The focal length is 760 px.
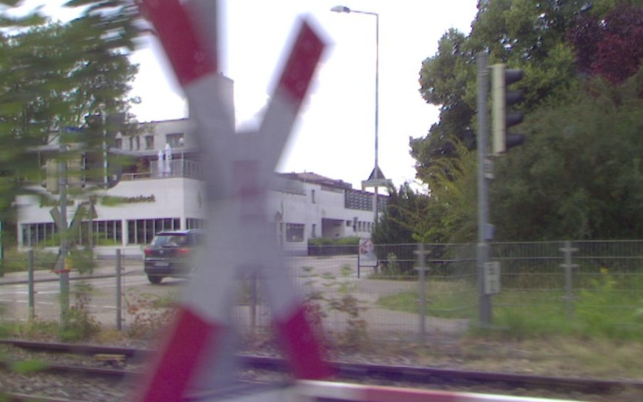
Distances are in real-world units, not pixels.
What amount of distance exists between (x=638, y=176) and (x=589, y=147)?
1.48m

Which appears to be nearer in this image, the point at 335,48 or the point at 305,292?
the point at 305,292

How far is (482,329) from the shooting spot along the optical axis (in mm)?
9981

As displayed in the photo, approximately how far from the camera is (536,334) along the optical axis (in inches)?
373

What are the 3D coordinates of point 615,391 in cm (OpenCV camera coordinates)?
(280, 175, 730)

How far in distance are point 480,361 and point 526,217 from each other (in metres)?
7.15

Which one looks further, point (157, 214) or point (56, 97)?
point (157, 214)

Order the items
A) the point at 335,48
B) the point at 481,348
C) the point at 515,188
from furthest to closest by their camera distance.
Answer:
1. the point at 515,188
2. the point at 481,348
3. the point at 335,48

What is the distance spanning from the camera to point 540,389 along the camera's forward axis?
7.66 metres

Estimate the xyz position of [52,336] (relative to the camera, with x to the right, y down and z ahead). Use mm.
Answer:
(-4328, 2077, 11846)

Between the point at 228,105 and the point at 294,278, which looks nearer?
the point at 228,105

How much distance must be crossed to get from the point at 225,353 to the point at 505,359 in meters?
3.71

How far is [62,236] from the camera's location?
292 centimetres

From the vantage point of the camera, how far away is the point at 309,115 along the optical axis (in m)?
2.37

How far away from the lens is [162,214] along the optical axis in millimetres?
46353

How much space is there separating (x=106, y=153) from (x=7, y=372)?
7.19 meters

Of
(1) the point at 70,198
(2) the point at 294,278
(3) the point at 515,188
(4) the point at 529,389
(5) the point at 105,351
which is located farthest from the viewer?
(3) the point at 515,188

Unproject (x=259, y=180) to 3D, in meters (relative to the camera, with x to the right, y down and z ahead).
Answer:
(-0.18, -0.06, 2.16)

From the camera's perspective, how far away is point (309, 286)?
7.56 ft

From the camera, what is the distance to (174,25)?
201cm

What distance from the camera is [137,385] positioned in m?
8.10

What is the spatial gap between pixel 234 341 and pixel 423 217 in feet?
45.0

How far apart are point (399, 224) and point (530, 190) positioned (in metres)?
8.79
